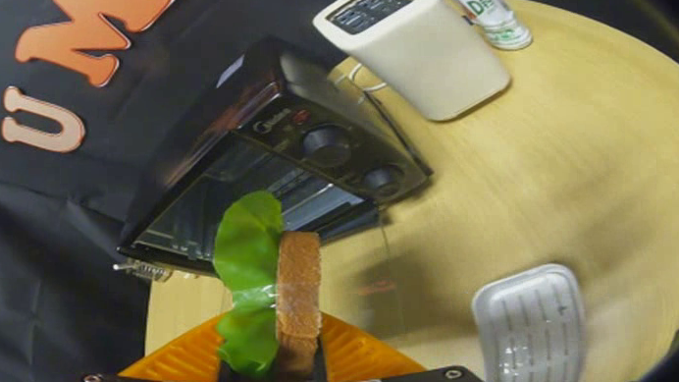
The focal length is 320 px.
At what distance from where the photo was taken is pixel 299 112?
0.211 metres

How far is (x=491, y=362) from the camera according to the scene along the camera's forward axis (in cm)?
18.9

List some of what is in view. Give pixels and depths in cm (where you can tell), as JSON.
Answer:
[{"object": "black toaster oven", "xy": [284, 162]}, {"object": "white slot toaster", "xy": [411, 49], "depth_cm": 25.6}, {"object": "pale wooden table", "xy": [598, 152]}, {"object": "white ribbed tray", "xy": [531, 334]}, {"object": "green lettuce leaf", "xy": [246, 250]}]

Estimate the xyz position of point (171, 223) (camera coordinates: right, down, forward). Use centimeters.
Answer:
(-25.3, 5.6, 43.6)

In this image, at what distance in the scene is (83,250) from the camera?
0.883 m

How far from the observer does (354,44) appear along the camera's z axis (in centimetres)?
25.8

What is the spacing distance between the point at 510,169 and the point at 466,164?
0.048m

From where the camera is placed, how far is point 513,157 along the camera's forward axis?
0.262 meters

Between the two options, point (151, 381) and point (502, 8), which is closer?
point (151, 381)

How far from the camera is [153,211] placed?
11.76 inches

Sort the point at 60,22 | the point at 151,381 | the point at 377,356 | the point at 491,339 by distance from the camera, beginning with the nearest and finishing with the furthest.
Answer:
the point at 151,381, the point at 377,356, the point at 491,339, the point at 60,22

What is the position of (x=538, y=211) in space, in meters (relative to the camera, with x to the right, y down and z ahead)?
(0.164, 0.016, 0.225)

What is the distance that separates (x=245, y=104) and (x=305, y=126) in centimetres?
5.1

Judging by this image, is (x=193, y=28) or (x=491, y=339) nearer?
(x=491, y=339)

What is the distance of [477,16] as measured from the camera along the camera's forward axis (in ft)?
0.953

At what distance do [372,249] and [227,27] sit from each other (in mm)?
584

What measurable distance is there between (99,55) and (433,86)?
71.1cm

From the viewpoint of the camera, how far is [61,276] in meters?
0.778
